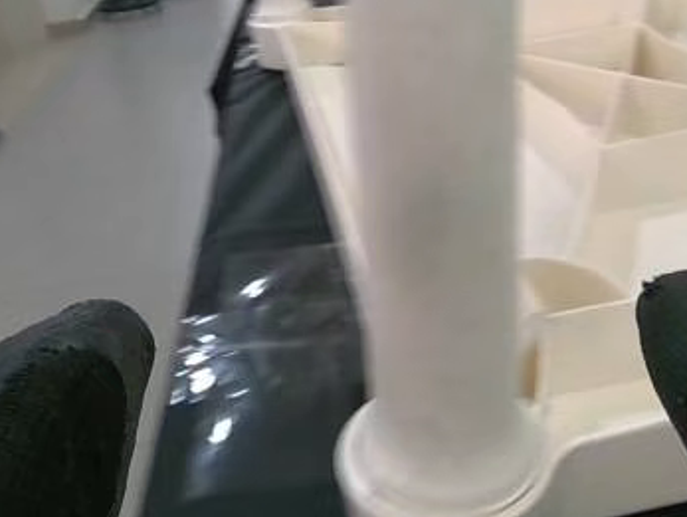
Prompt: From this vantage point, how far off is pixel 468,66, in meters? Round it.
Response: Estimated at 0.16 m.

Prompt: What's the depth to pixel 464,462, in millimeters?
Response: Its depth is about 203 mm.

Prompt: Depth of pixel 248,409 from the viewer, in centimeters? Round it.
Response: 31 cm or so.

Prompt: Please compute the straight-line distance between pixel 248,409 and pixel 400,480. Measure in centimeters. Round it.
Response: It's about 12 cm.

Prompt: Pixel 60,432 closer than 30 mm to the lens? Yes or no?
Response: No.

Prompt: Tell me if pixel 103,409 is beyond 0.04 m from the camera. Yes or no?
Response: Yes.

